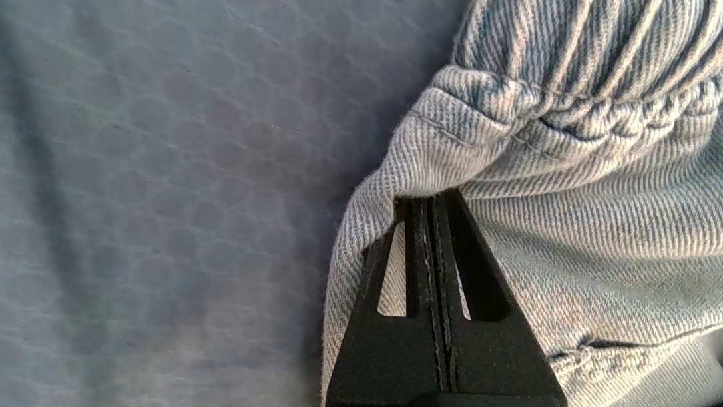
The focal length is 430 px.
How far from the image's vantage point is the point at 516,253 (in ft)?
0.415

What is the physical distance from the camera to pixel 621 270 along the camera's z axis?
5.12 inches

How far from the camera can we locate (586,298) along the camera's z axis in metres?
0.133

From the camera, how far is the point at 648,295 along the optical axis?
13.3 centimetres

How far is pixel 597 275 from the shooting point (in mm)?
131

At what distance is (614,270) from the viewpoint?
0.130 m

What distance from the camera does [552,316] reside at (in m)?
0.132
